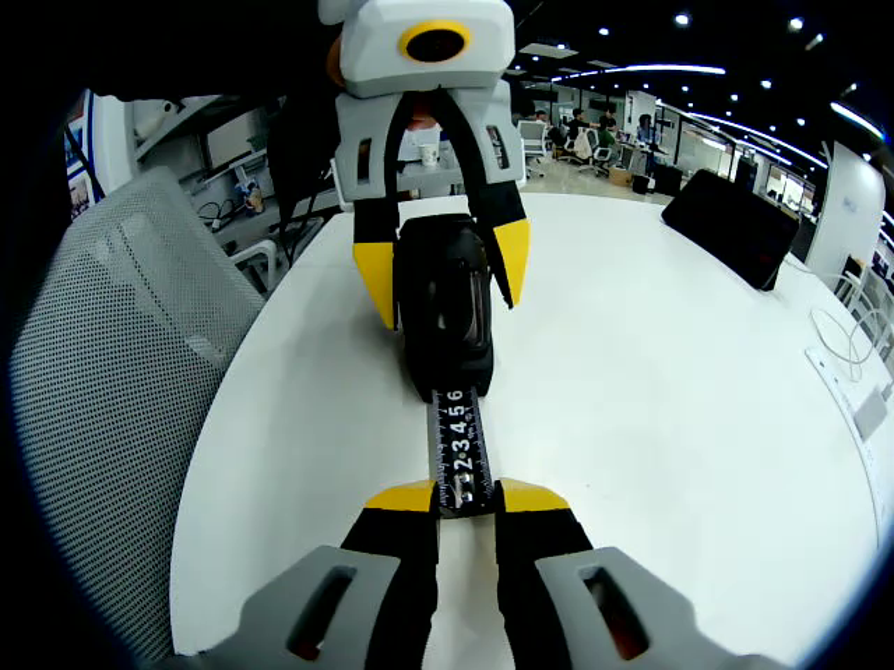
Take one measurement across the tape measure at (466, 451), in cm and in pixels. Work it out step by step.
Physical span ≈ 2.3 cm
Opposite edges: (435, 455), (485, 450)
Span in pixels = √((485 − 435)² + (455 − 450)²) = 50 px
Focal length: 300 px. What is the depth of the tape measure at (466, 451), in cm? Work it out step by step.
Depth = focal length × physical span / span in pixels = 300 × 2.3 / 50 = 13.8 cm
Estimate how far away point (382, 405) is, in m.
0.162
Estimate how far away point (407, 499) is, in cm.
8.6
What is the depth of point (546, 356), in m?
0.183
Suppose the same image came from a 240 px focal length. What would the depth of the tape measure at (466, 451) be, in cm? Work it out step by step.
Depth = focal length × physical span / span in pixels = 240 × 2.3 / 50 = 11.0 cm
